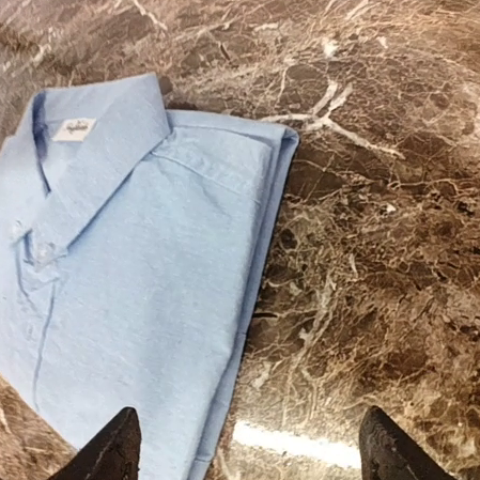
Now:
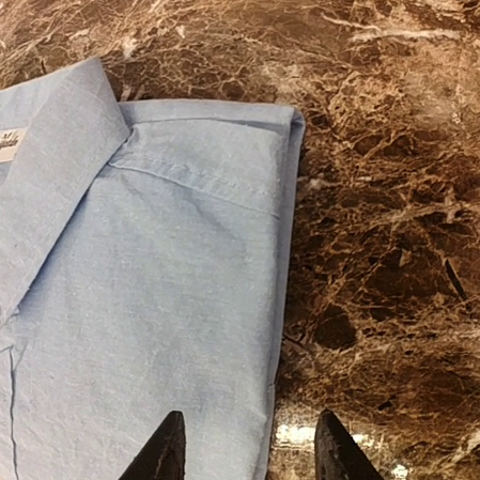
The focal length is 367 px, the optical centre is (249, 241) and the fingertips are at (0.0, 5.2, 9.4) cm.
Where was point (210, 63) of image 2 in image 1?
[415, 74]
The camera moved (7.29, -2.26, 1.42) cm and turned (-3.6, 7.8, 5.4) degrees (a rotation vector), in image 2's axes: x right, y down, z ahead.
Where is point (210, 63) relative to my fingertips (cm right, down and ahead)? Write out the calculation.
Match in image 1: (415, 74)
Lens distortion: too large to triangulate
Estimated depth: about 15.3 cm
Right of the camera: about -1.8 cm
Down from the camera: about -8.1 cm
Offset = (right, down, depth) - fingertips = (-1.8, -8.1, 15.3) - (0.0, 5.2, 9.4) = (-1.8, -13.3, 5.9) cm
Between the fingers? no
